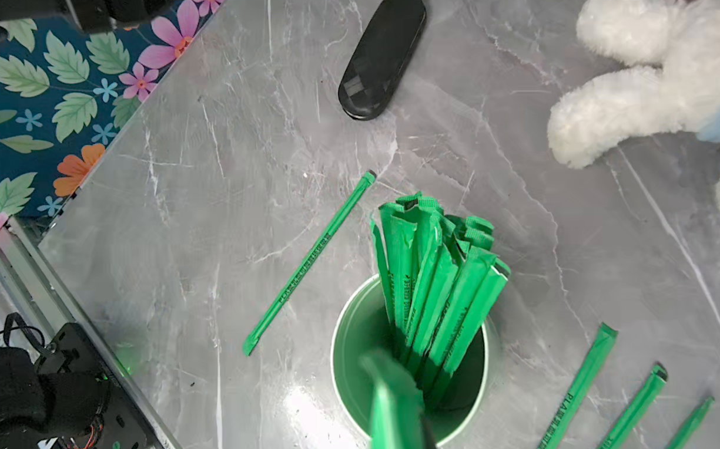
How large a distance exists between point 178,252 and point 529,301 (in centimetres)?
42.9

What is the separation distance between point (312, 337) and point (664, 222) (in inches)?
14.40

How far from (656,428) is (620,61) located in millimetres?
333

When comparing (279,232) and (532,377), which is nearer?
(532,377)

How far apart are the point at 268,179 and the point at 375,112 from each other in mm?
158

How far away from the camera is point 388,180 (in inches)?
17.92

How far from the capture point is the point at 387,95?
45.7 cm

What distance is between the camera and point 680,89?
0.293 m

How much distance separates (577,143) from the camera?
0.347m

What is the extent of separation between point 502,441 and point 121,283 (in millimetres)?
495

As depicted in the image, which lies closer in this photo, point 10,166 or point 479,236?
point 479,236

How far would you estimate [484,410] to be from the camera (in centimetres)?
36.4

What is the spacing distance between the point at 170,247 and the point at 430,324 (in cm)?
41.0

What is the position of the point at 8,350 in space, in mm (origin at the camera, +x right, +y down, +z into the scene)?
(-334, 112, 417)

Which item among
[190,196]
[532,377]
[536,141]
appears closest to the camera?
[532,377]

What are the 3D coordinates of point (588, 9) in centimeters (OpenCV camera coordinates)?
(23.5, -20.5, 37.8)

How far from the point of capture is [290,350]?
0.446 meters

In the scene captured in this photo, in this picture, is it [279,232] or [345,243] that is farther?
[279,232]

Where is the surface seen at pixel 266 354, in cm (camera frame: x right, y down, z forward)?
(-10.0, 13.4, 45.6)

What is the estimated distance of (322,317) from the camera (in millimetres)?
443

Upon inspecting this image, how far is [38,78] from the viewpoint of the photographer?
587 millimetres

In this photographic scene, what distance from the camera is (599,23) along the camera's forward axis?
1.203 feet

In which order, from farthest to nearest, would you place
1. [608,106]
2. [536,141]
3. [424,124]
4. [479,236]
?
[424,124] → [536,141] → [608,106] → [479,236]
